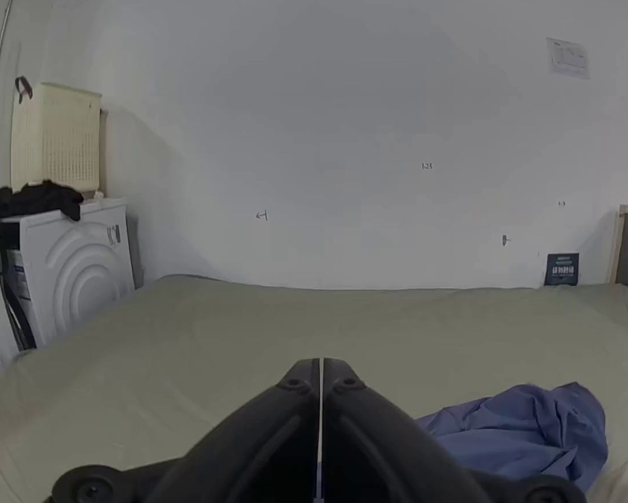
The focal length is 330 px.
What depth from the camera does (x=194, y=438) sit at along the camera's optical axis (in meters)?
0.479

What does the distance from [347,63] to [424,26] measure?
13.80 inches

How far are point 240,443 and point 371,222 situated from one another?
1191mm

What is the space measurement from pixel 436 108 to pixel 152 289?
50.33 inches

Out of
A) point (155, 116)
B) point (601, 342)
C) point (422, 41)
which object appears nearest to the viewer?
point (601, 342)

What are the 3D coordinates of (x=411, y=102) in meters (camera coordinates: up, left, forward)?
(0.554, -0.364, 1.101)

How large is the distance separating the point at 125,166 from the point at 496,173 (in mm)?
1612

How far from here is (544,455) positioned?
14.33 inches

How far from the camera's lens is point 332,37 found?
108.0cm

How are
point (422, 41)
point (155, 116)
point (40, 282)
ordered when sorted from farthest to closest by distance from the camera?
point (155, 116)
point (422, 41)
point (40, 282)

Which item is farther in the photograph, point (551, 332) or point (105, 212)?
point (105, 212)

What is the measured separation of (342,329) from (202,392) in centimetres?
42.3

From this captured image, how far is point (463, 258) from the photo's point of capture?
120.2 cm

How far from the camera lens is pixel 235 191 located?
1278 millimetres

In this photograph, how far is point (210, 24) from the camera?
1125 millimetres

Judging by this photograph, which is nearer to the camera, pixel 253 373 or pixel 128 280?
pixel 253 373

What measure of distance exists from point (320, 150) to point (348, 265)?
46.0 centimetres

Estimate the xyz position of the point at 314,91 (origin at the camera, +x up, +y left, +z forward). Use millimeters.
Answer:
(606, 1, 1143)

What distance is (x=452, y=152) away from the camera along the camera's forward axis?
1.121 meters

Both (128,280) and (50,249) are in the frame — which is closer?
(50,249)

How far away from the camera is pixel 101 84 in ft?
4.144

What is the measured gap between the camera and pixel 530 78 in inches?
39.15

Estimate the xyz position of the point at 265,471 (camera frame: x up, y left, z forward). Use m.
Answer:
(-0.052, 0.012, 0.066)
